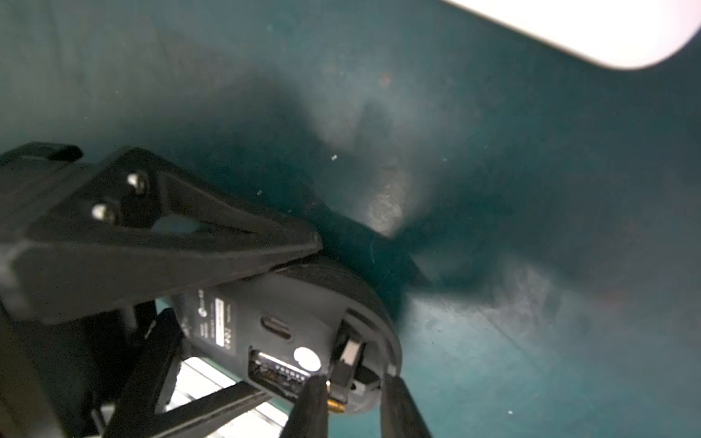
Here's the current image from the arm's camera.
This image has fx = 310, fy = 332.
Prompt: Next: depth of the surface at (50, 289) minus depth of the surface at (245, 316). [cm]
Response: -4 cm

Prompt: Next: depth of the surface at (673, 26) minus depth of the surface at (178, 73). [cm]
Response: -5 cm

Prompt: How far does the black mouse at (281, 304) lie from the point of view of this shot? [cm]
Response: 11 cm

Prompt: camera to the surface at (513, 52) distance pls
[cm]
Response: 8 cm

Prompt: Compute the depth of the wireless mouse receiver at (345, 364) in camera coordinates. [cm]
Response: 10 cm

